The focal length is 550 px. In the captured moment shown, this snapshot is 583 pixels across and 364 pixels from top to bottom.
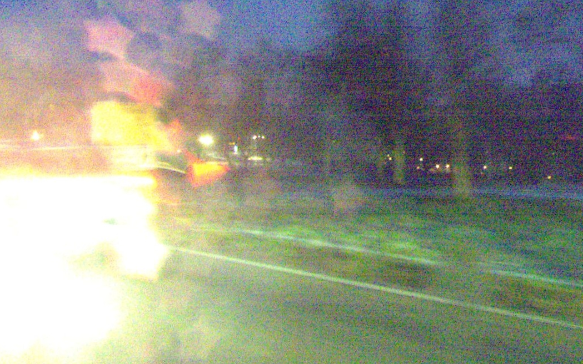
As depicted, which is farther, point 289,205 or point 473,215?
point 289,205

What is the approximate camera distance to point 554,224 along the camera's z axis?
10.3 meters

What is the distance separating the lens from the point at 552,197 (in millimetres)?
16310

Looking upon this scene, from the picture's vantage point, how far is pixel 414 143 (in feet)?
117

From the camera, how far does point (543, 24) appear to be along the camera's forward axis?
12.4 metres

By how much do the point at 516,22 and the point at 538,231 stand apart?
674cm

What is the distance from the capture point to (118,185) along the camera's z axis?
6622 mm

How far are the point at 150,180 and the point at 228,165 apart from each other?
7246 centimetres

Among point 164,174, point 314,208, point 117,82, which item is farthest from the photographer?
point 117,82

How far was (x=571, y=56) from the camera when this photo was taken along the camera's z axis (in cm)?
1185

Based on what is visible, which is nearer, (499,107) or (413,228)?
(413,228)

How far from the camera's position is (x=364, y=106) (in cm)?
2430

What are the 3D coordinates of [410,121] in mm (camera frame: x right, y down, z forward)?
(5351, -2624, 24200)

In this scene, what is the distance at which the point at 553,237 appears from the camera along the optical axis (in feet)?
29.4

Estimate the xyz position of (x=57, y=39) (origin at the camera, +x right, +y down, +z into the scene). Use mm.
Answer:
(-5698, -3451, 14396)

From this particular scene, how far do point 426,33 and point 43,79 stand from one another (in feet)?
32.0

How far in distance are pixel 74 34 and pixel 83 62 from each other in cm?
69

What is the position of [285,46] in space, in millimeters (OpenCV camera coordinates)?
(-362, -9541, 40060)

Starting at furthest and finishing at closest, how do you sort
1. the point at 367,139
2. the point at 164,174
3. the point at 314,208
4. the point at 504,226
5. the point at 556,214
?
1. the point at 367,139
2. the point at 314,208
3. the point at 556,214
4. the point at 504,226
5. the point at 164,174

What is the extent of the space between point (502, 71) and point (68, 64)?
1089 centimetres

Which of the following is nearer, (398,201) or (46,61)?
(46,61)

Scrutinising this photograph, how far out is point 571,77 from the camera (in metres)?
13.1

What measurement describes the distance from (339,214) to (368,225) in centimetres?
272
